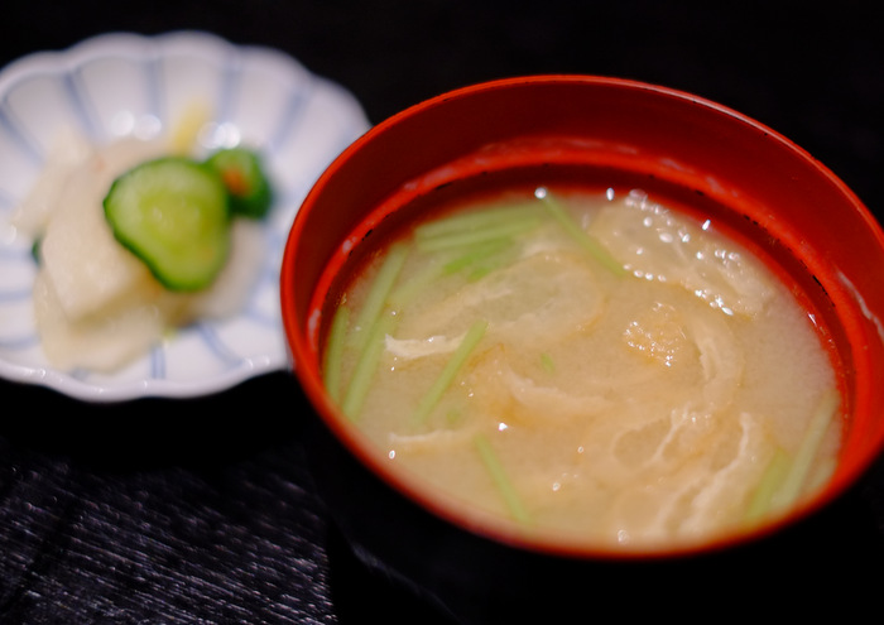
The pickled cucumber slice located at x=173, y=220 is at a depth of 11.4 in.
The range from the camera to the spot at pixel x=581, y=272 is 8.7 in.
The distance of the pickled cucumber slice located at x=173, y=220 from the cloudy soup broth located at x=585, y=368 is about 4.7 in.
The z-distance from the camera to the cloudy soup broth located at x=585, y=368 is 8.3 in.
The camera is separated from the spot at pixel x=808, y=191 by 8.2 in.
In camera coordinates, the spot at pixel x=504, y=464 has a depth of 7.8 in.
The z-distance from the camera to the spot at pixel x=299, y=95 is 12.5 in.
